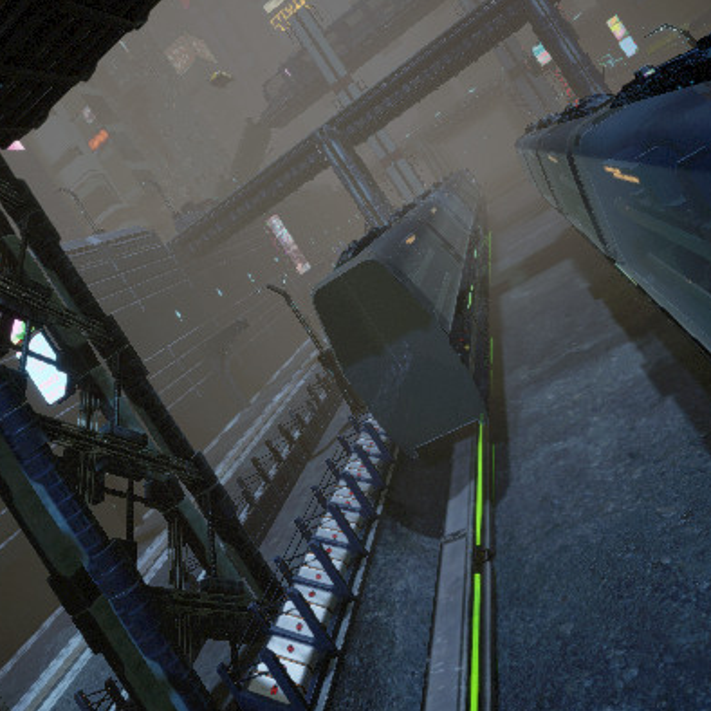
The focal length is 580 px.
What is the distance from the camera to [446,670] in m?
9.11

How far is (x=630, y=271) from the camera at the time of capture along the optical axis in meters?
12.3

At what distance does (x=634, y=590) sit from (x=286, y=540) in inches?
322

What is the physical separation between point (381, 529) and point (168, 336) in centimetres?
2427

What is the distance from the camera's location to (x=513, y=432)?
16042 millimetres

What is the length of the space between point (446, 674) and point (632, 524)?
13.4ft

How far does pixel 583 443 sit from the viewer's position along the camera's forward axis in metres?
13.7

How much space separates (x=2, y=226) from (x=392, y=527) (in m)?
10.1

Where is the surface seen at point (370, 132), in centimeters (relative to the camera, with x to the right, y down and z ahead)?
(91, -1411, 3482)

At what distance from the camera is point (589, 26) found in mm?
71225

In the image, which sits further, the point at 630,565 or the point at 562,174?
the point at 562,174

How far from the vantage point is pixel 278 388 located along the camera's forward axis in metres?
35.9

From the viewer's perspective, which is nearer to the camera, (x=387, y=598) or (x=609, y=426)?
(x=387, y=598)

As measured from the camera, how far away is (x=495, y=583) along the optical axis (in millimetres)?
11342

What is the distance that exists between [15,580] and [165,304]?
18.1 metres

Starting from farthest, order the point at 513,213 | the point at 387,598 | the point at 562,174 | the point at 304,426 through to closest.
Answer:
the point at 513,213 → the point at 304,426 → the point at 562,174 → the point at 387,598

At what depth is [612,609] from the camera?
949 centimetres

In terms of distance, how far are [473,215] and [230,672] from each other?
106ft

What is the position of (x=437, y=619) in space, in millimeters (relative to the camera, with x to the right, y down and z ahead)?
(1213, 4066, 10132)

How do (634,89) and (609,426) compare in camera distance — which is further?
(609,426)

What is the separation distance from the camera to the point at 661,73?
691 cm

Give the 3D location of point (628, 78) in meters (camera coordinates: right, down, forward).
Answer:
(35.50, -36.71, 75.38)

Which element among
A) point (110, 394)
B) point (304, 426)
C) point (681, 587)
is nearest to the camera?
point (681, 587)
